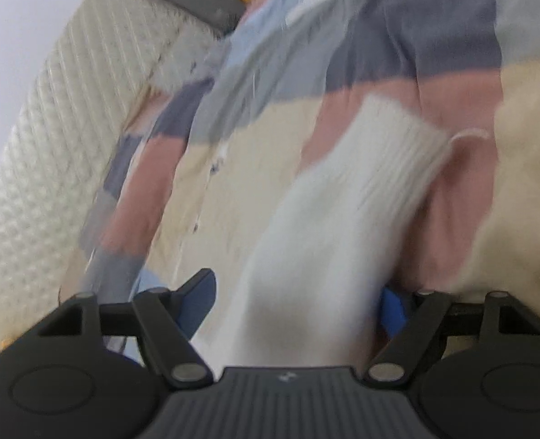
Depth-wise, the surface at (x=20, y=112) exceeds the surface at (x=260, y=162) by 46 cm.
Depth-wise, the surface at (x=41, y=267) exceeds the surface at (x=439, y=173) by 72 cm.
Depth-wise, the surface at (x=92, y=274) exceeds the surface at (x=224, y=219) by 28 cm.
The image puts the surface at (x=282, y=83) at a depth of 33 cm.
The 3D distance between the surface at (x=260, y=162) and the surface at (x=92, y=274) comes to 51 cm.
